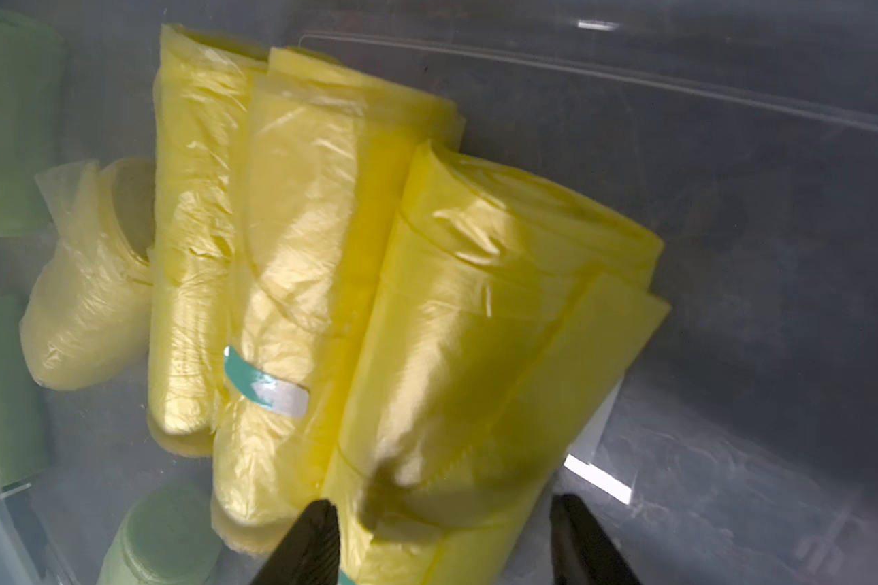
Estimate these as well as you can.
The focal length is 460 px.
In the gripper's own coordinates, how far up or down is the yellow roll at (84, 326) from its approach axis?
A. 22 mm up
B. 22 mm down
B.
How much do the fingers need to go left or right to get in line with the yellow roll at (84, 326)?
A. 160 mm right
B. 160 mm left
B.
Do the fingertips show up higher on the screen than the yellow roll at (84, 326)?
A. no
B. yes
A.
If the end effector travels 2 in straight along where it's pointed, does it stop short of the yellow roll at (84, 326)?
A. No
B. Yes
B.
